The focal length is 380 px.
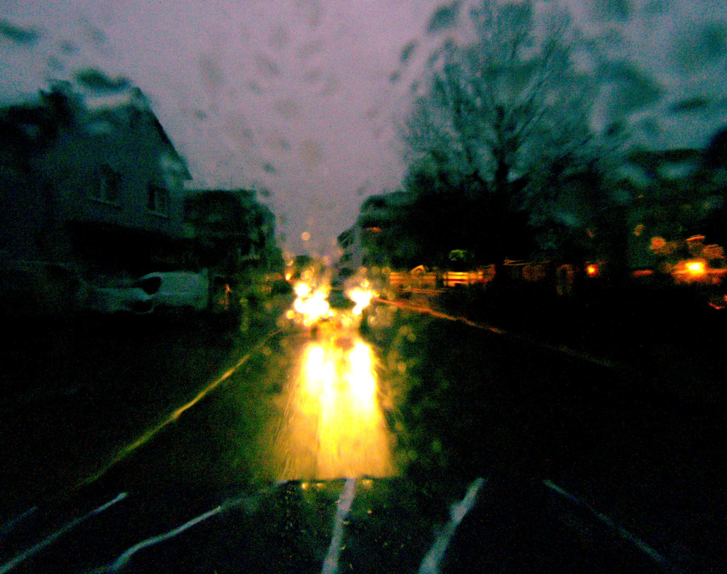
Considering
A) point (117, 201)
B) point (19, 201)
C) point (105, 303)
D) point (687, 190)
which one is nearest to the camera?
point (105, 303)

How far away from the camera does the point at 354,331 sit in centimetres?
1228

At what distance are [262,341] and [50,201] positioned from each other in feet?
27.3

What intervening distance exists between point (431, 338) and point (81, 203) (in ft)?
40.3

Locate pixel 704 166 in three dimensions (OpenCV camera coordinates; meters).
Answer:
(27.52, -9.72, 31.67)

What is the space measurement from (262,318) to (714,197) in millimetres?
34993

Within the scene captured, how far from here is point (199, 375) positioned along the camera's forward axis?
6.82 metres

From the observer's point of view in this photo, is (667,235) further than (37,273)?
Yes

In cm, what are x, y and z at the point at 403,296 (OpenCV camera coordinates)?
(255, 65, 2459)

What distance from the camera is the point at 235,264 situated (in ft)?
89.5

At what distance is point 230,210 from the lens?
29.3m

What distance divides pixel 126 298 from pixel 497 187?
11.3 metres

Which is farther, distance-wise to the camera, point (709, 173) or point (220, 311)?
point (709, 173)

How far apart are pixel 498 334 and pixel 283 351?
588 cm

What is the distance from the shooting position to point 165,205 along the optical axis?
1717cm

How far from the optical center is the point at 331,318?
1227 centimetres

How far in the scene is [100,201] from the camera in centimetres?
1353

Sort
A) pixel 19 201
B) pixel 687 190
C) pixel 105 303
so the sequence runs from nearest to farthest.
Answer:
pixel 105 303
pixel 19 201
pixel 687 190

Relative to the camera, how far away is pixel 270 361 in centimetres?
827

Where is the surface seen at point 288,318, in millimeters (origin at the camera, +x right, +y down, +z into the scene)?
(-3387, 1448, 17125)

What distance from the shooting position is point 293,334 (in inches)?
482

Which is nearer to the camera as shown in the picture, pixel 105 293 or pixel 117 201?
pixel 105 293

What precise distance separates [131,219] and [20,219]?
3.49m
